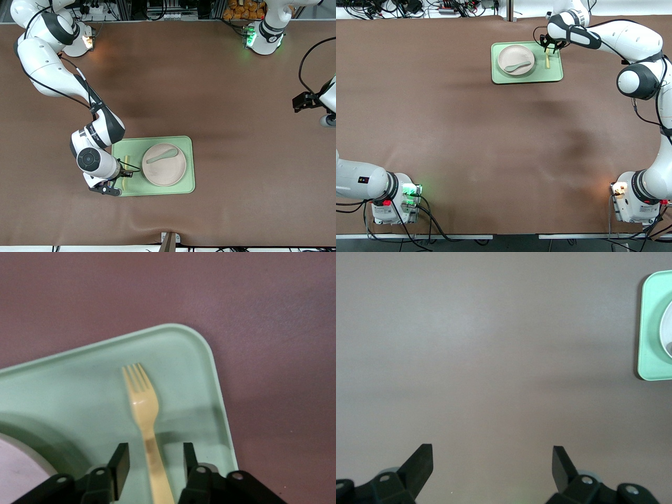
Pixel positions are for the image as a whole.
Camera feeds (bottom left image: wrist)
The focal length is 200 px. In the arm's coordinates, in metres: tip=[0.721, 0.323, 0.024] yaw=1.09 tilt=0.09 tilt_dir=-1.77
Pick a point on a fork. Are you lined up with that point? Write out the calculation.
Fork: at (144, 425)
Where the gripper would land: (158, 444)
Offset right in the picture ≈ -0.009 m
Offset up in the picture ≈ 0.020 m
Picture right, in the arm's axes = (cos(yaw), sin(yaw)) = (cos(1.09), sin(1.09)) = (0.462, 0.887)
Picture up, in the arm's axes = (-sin(yaw), cos(yaw)) = (-0.887, 0.462)
Move = offset right × picture right + offset up × picture up = -0.009 × (0.462, 0.887) + 0.020 × (-0.887, 0.462) = (-0.022, 0.001) m
New position = tip + move = (0.721, 0.323) + (-0.022, 0.001) = (0.699, 0.324) m
Distance to move = √((-0.022)² + 0.001²) = 0.022 m
Lined up (within 0.02 m)? 0.022 ≥ 0.02, so no
